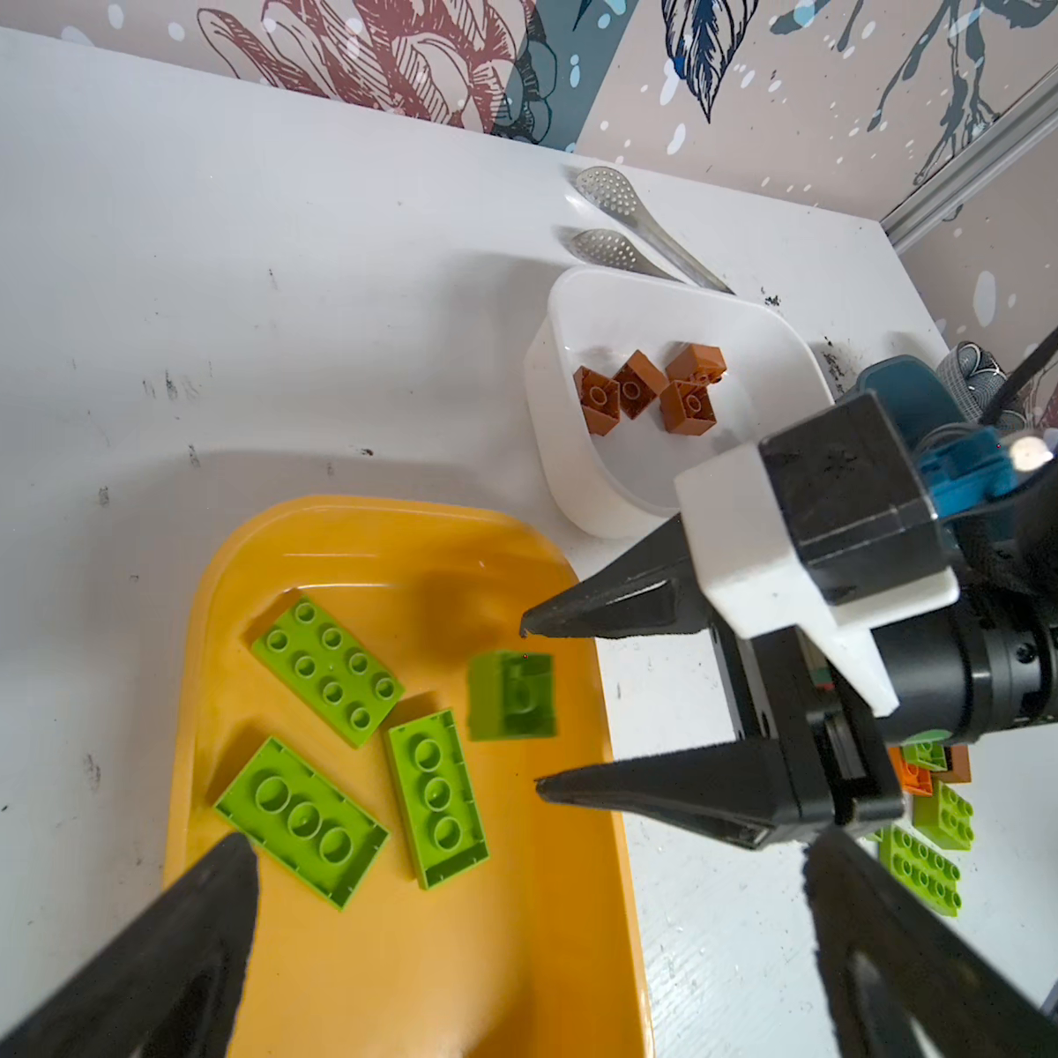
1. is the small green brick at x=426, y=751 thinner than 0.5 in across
No.
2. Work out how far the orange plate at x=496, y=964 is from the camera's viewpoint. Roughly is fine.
10 in.
